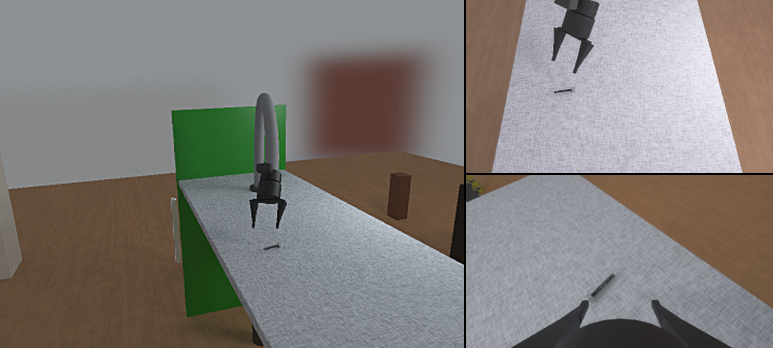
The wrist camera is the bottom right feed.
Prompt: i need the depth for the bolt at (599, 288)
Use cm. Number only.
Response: 22.7

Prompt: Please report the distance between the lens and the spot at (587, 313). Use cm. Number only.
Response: 21.8

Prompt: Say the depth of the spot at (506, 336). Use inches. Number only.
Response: 8.4

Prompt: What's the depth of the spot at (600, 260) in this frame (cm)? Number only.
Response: 26.9

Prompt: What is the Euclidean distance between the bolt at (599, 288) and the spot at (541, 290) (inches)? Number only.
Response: 4.0

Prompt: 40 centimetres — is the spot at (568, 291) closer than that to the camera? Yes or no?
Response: Yes.

